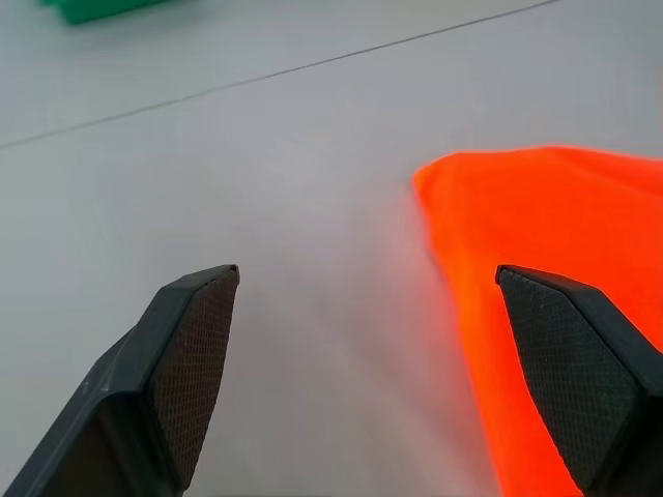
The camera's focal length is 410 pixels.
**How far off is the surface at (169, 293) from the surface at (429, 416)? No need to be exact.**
Best guess: 9 centimeters.

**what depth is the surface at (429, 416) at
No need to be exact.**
I'd say 12 centimeters.

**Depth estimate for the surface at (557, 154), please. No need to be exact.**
Close to 19 centimeters.

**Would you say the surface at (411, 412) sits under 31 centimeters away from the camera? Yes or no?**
Yes.

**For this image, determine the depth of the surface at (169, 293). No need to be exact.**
Somewhere near 7 centimeters.

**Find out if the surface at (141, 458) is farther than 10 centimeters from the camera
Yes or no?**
No.

